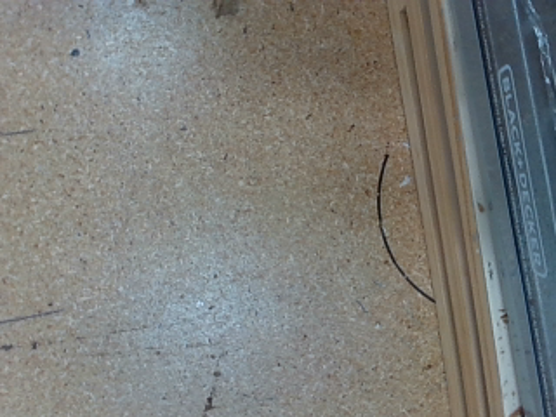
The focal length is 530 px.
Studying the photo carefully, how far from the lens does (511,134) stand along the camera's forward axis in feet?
0.588

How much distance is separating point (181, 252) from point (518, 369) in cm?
15.0

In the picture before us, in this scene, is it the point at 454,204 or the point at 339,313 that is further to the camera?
the point at 339,313

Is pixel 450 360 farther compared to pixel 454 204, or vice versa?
pixel 450 360

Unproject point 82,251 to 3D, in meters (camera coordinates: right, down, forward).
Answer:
(-0.095, 0.021, 0.248)

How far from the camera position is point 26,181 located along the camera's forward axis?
0.246 m

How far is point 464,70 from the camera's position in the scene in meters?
0.190

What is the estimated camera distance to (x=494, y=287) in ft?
0.635

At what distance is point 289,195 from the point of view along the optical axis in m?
0.255

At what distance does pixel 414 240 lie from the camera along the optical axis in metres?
0.260

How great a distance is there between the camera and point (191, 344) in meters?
0.253

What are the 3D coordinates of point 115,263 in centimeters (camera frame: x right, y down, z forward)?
(-8.0, 2.7, 24.9)

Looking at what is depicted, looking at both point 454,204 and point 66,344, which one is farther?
point 66,344

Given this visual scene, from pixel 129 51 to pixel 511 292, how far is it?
0.193 m

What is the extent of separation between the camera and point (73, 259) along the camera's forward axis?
24.8 cm

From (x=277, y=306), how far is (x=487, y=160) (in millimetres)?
120

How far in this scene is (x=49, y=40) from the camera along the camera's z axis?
0.246 meters

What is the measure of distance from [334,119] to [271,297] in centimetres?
9.1

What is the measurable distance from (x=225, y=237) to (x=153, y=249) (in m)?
0.034

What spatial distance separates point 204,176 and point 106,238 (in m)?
0.054

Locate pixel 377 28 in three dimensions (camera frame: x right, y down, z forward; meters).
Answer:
(0.044, -0.086, 0.258)
